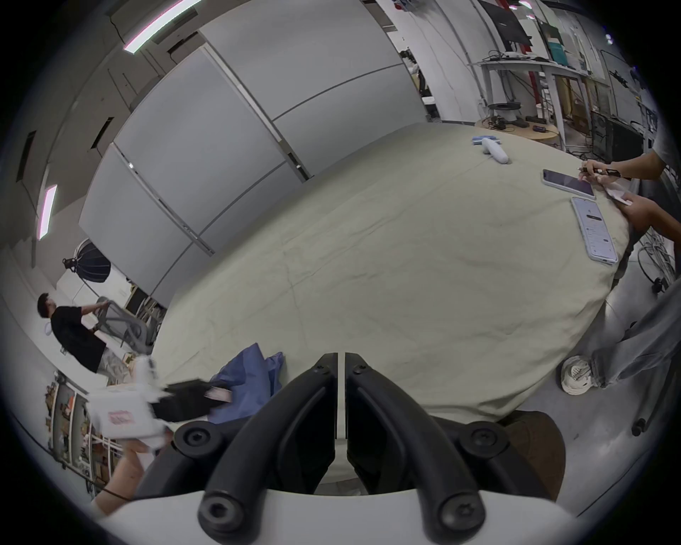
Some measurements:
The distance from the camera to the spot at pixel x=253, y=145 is 45.3 in.
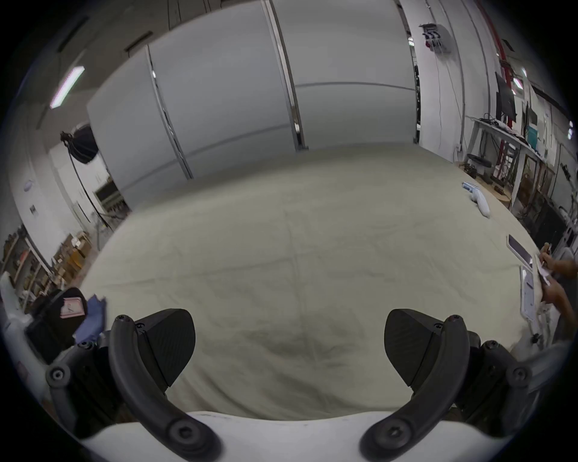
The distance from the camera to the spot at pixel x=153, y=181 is 50.9 in.
